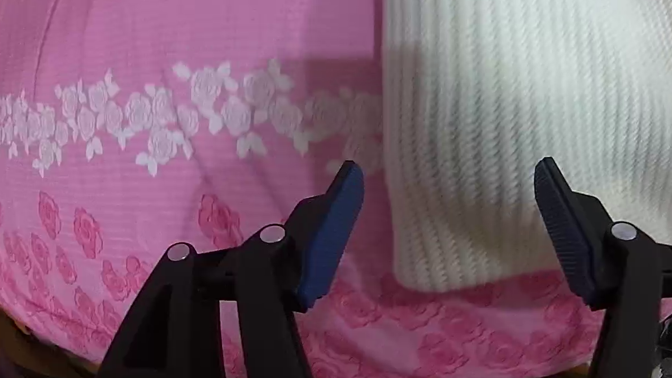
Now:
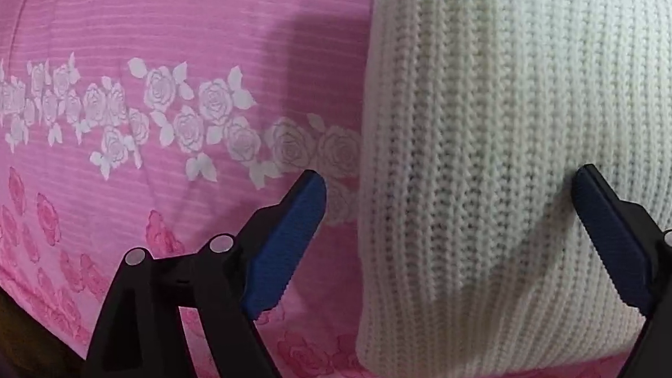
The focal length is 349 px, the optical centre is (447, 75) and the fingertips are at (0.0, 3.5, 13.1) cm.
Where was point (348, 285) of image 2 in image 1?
[385, 231]
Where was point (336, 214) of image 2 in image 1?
[369, 164]
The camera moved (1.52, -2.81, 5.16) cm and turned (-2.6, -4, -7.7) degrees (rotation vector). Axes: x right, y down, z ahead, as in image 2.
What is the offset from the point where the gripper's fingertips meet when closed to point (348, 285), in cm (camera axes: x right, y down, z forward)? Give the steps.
Match in image 1: (385, 231)
Lens distortion: too large to triangulate
Depth by eye ≈ 14.2 cm
Right of the camera ≈ -4.8 cm
Down from the camera ≈ 10.2 cm
From the fingertips = (right, down, depth) - fingertips = (-4.8, 10.2, 14.2) - (0.0, 3.5, 13.1) = (-4.8, 6.7, 1.1) cm
Between the fingers? no
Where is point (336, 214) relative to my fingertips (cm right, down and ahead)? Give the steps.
Match in image 1: (369, 164)
Lens distortion: too large to triangulate
Depth by eye ≈ 15.1 cm
Right of the camera ≈ -5.3 cm
Down from the camera ≈ 6.7 cm
From the fingertips = (right, down, depth) - fingertips = (-5.3, 6.7, 15.1) - (0.0, 3.5, 13.1) = (-5.3, 3.2, 2.0) cm
Between the fingers? no
